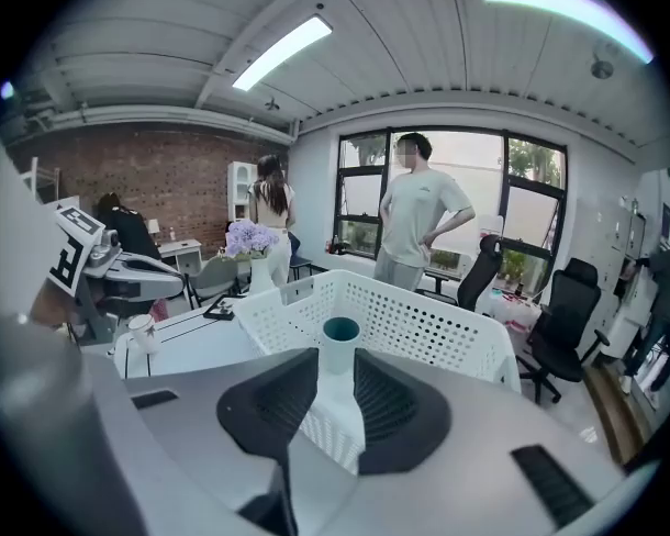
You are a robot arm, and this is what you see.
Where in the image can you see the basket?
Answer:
(427, 321)
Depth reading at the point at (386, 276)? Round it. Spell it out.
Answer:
One hundred twenty-five centimetres
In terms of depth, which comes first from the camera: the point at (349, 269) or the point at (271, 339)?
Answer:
The point at (271, 339)
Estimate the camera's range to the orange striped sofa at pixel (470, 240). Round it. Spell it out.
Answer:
Not in the image
